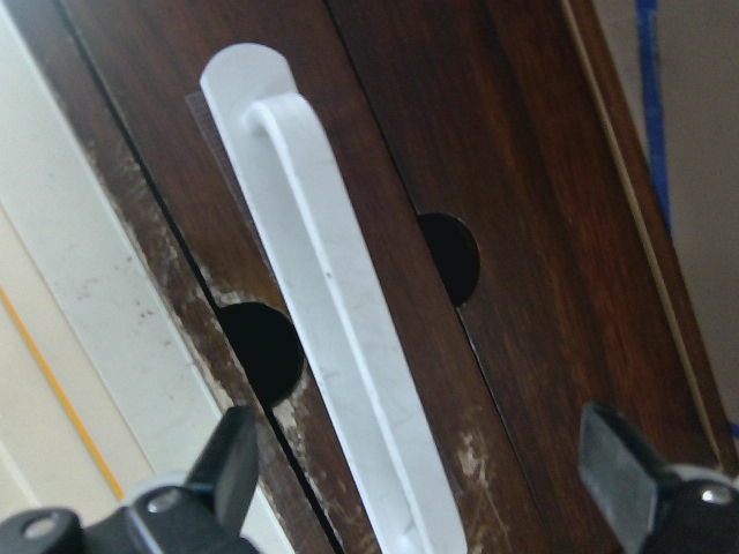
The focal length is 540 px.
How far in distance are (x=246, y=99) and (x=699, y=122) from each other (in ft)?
0.567

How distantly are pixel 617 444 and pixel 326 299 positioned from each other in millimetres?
96

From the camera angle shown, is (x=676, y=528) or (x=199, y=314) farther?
(x=199, y=314)

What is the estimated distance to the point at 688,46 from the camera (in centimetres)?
20.1

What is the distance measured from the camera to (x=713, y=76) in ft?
0.654

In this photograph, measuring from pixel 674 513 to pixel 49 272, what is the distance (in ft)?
0.568

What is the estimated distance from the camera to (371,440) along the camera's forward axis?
7.45 inches

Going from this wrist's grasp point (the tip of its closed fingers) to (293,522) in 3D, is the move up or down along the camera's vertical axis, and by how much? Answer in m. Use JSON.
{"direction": "down", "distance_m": 0.048}

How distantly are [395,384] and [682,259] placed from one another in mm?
164

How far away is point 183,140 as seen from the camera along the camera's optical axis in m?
0.172

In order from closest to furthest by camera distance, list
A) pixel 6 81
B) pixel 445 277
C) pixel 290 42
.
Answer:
pixel 6 81 → pixel 290 42 → pixel 445 277

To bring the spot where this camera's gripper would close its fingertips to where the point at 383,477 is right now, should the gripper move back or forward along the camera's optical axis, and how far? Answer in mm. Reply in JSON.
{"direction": "forward", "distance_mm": 32}

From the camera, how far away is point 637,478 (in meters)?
0.112

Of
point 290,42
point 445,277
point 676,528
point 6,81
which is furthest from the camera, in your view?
point 445,277

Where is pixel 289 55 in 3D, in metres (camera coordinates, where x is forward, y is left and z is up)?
(0.183, 0.030, 0.074)

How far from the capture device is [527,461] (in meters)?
0.224

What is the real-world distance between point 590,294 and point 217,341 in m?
0.155

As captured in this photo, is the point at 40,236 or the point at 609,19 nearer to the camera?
the point at 40,236

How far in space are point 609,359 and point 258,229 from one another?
162mm

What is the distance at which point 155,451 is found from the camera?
178 millimetres

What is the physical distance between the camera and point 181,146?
172 millimetres

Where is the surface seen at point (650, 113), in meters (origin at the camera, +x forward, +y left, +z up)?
(0.227, -0.114, 0.068)

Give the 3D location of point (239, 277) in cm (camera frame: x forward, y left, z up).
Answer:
(18.0, 4.6, -0.1)

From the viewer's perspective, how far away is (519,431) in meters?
0.222

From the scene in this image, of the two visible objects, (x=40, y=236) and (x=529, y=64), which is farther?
(x=529, y=64)

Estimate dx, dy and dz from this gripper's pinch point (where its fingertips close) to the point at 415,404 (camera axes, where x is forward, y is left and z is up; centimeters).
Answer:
(0.7, 0.0, -0.1)

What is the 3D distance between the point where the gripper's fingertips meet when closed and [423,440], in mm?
16
